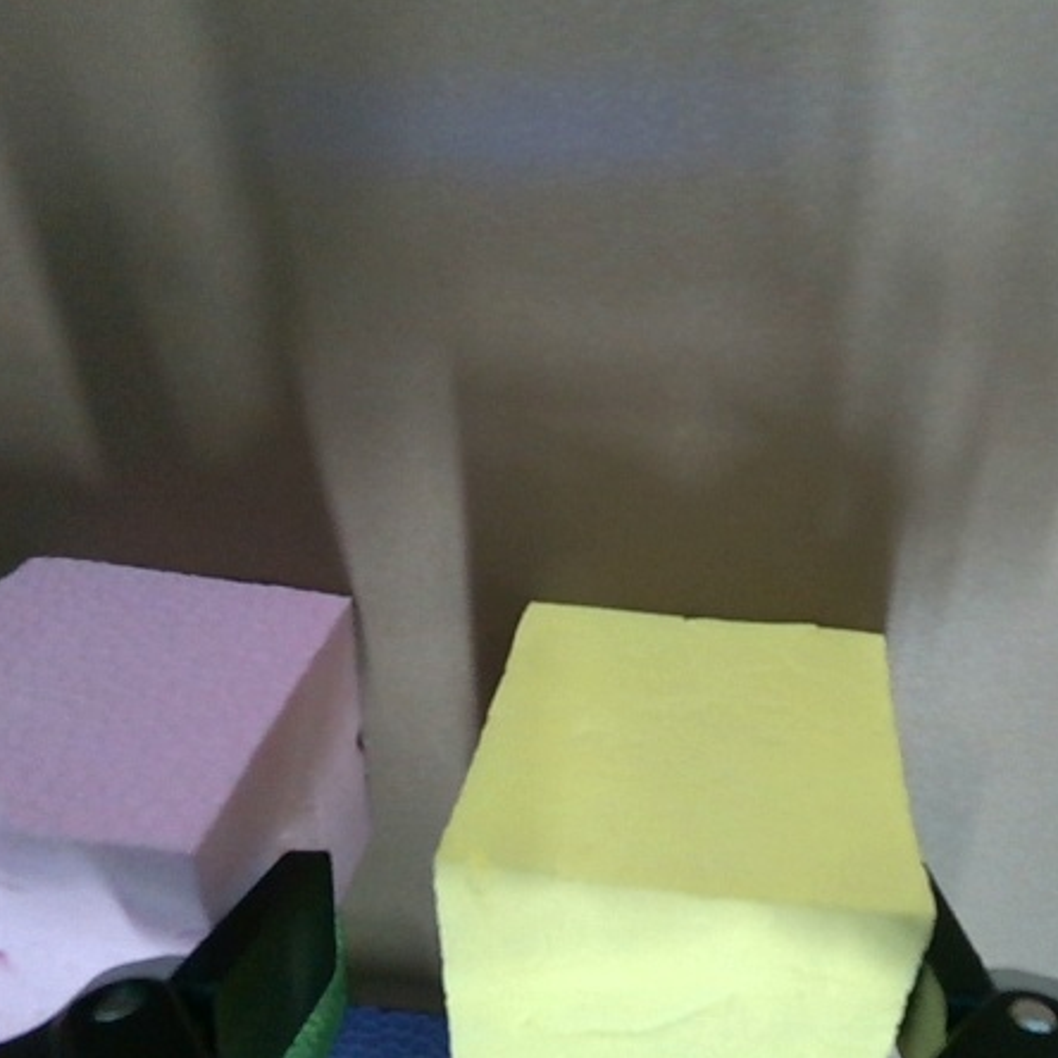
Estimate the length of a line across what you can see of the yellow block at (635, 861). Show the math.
Physical span ≈ 6.2 cm
Edge pixels: (434, 861), (920, 861)
Span in the image = 920 - 434 = 486 px
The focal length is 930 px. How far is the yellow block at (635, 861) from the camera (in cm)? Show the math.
Distance = focal length * physical span / span in the image = 930 * 6.2 / 486 = 11.9 cm
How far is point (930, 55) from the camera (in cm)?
11.6
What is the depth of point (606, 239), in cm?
13.1
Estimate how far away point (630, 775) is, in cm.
12.9
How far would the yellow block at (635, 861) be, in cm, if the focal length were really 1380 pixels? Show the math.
Distance = focal length * physical span / span in the image = 1380 * 6.2 / 486 = 17.6 cm
